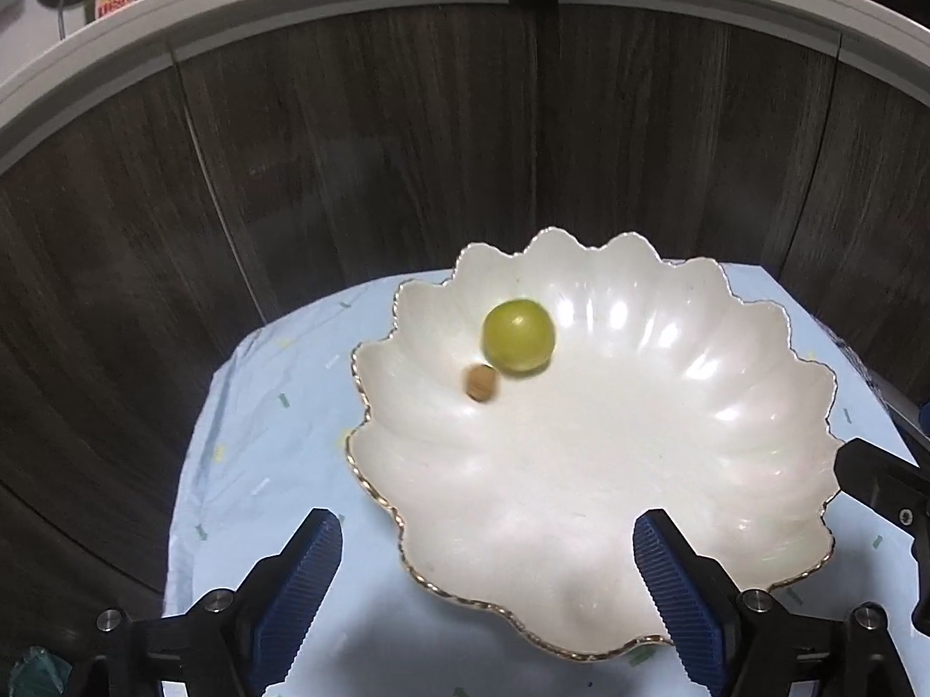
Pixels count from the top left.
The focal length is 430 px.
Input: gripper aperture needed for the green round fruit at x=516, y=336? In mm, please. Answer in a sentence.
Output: The width across the green round fruit at x=516, y=336 works out to 48 millimeters.
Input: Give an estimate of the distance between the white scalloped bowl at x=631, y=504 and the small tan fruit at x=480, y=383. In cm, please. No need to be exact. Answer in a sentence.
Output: The vector from the white scalloped bowl at x=631, y=504 to the small tan fruit at x=480, y=383 has a length of 12 centimeters.
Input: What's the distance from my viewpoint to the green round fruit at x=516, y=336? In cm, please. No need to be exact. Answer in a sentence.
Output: In camera coordinates, the green round fruit at x=516, y=336 has a depth of 26 centimeters.
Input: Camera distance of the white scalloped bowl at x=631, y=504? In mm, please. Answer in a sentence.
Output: The white scalloped bowl at x=631, y=504 appears at a camera distance of 229 millimeters.
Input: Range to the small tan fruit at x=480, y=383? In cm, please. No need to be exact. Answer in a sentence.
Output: In this image, the depth of the small tan fruit at x=480, y=383 is roughly 27 centimeters.
